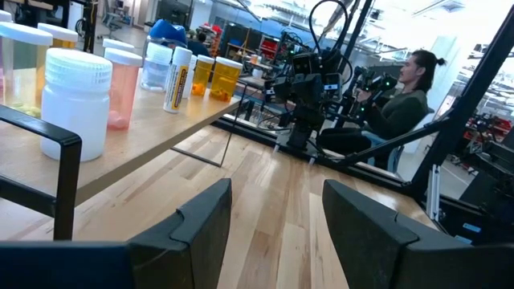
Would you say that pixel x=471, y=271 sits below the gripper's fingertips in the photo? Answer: Yes.
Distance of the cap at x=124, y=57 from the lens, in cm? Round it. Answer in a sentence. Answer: In this image, the depth of the cap at x=124, y=57 is roughly 19 cm.
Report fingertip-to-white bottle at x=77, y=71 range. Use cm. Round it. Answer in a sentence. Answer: Measured at the fingertips, my distance to the white bottle at x=77, y=71 is 12 cm.
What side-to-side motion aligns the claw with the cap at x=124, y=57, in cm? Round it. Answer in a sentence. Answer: Lining my fingers up with the cap at x=124, y=57 takes a sideways move of 11 cm to the left.
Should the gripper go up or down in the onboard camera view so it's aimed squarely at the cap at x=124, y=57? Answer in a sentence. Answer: The gripper, to aim squarely at the cap at x=124, y=57, must move in the image up.
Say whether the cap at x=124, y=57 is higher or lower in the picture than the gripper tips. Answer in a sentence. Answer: In the picture, the cap at x=124, y=57 appears higher than the gripper tips.
